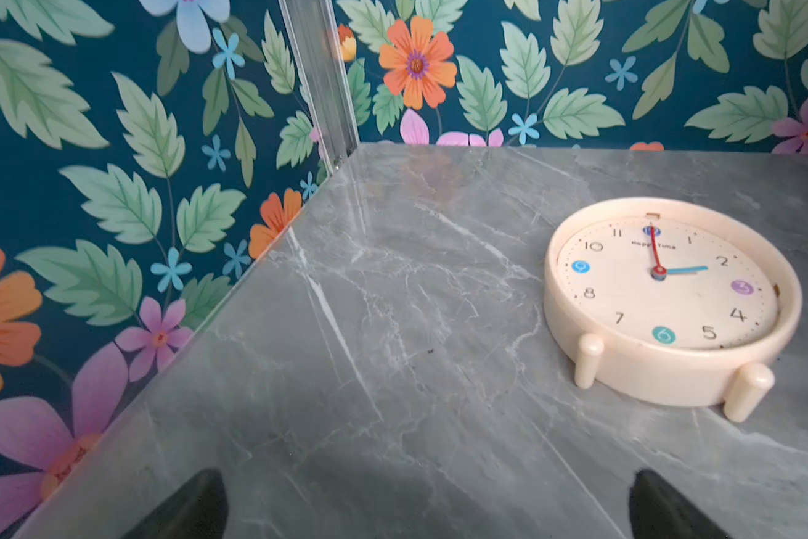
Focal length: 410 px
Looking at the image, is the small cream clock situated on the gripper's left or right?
Right
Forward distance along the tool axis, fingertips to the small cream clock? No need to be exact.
13 cm
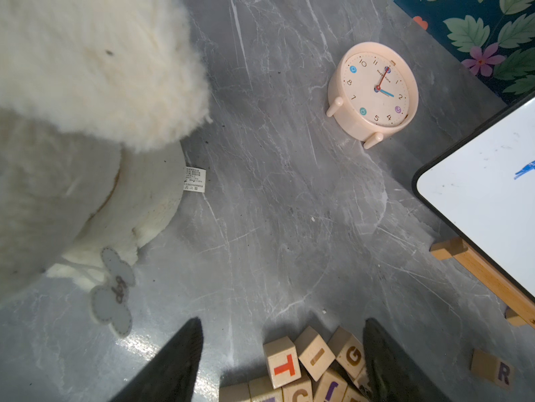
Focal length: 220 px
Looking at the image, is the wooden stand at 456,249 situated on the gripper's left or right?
Right
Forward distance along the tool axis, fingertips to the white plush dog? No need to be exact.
1 cm
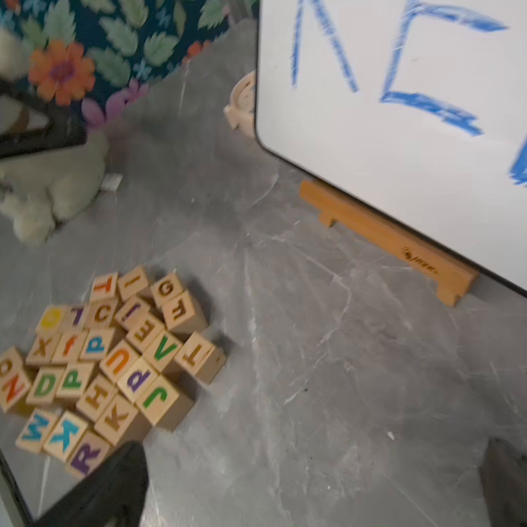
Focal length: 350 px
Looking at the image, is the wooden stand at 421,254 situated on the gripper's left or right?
Right
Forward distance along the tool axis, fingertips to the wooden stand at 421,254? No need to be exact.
21 cm
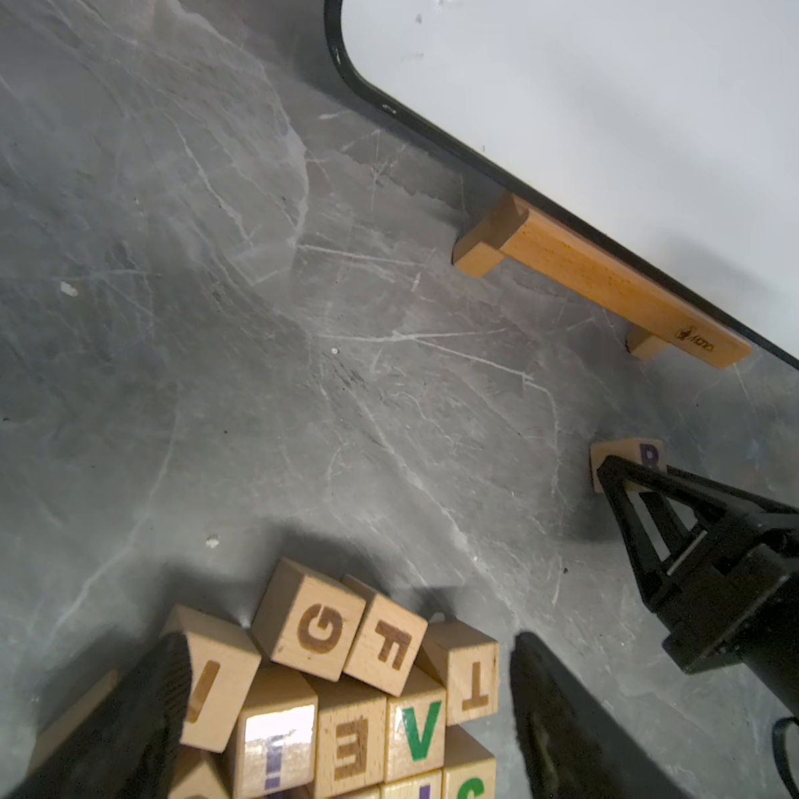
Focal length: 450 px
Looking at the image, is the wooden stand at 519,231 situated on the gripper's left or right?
Right
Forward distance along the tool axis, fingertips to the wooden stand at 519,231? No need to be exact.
14 cm
